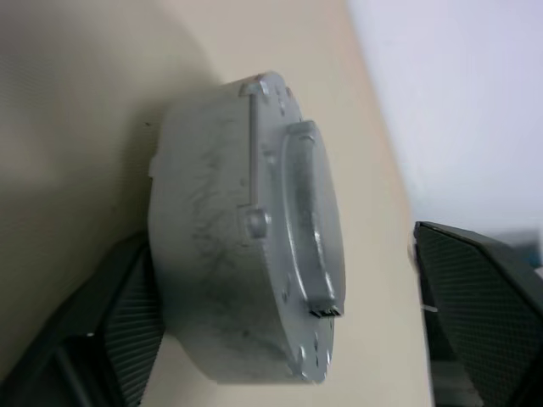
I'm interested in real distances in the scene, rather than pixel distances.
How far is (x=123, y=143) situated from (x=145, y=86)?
21 mm

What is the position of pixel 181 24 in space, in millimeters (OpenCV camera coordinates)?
(-32, -64, 117)

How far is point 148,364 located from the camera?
2.84 inches

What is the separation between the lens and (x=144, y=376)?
0.230 feet

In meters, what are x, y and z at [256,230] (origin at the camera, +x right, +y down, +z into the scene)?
(-0.003, 0.005, 0.065)

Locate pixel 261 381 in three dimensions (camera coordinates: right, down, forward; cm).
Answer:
(-0.3, 4.3, 8.2)

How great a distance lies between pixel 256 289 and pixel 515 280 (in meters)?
0.05

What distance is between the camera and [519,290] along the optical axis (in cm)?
6.1

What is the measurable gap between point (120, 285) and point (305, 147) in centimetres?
5.4

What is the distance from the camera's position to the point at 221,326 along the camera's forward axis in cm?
7.2

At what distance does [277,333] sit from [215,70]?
0.10 metres

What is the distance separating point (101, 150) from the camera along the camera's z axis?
0.08 metres

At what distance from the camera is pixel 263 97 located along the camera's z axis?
0.08 meters

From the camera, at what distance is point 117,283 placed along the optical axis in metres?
0.06

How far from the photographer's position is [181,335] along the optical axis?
0.08 m

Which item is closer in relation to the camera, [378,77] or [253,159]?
[253,159]

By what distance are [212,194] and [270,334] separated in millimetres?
32

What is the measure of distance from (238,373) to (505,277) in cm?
6.1

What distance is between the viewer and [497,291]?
66 mm

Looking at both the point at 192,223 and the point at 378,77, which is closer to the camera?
the point at 192,223
